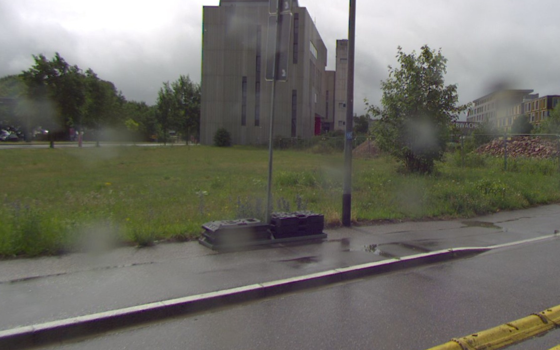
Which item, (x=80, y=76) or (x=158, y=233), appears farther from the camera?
(x=80, y=76)

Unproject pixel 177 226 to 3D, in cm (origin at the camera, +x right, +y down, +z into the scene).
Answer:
(-142, 70, 742)

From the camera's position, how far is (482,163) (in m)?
25.8

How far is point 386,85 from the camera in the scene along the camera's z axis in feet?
65.1

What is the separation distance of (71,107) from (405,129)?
2070 inches

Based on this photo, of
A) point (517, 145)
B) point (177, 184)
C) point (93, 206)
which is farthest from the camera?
point (517, 145)

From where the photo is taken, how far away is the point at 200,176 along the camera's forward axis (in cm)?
1985

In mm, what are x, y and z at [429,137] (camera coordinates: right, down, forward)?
(5838, -1406, 18824)

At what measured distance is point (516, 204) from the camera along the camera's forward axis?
11.5 meters

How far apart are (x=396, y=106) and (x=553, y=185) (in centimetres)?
681

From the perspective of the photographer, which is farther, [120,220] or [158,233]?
[120,220]

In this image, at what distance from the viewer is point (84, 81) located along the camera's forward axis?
62.3 metres

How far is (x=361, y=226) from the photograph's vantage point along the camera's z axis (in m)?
8.55

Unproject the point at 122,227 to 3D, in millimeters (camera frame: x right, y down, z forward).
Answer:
(-2078, 673, 7120)

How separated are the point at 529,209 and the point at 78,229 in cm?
957

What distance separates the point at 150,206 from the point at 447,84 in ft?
44.7

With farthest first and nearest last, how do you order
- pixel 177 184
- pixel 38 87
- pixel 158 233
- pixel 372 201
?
pixel 38 87, pixel 177 184, pixel 372 201, pixel 158 233

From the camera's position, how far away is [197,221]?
7972 mm

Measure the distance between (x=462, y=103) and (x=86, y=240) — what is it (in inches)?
641

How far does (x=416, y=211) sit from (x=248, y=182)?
7640 millimetres

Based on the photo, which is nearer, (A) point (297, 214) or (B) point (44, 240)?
(B) point (44, 240)

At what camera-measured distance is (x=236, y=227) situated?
6.90 meters

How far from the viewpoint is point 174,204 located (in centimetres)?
1062
